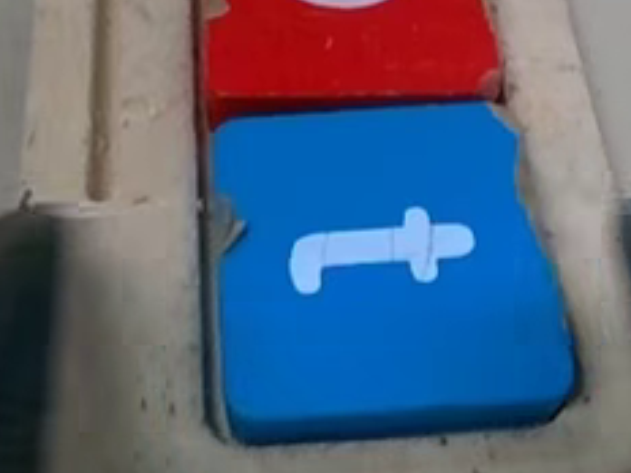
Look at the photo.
width of the blue block @ (412, 319)?
about 2.9 cm

